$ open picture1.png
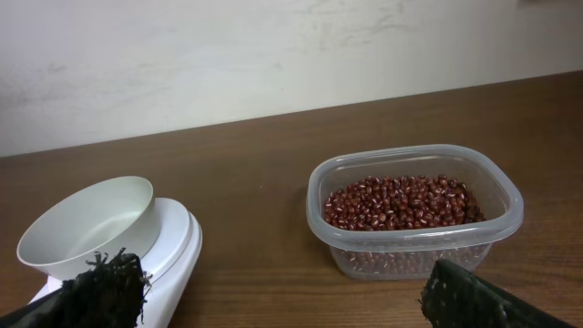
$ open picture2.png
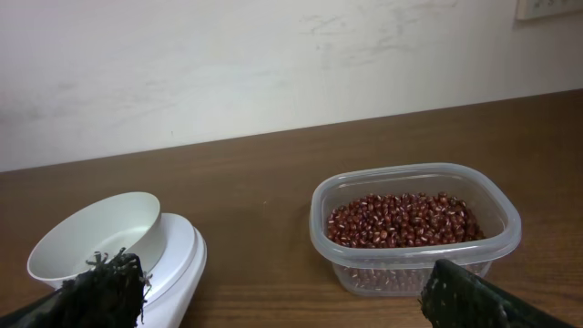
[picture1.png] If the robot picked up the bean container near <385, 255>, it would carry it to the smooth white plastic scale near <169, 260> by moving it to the left in the frame.
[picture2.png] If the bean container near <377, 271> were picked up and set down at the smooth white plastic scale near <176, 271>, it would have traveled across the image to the left.
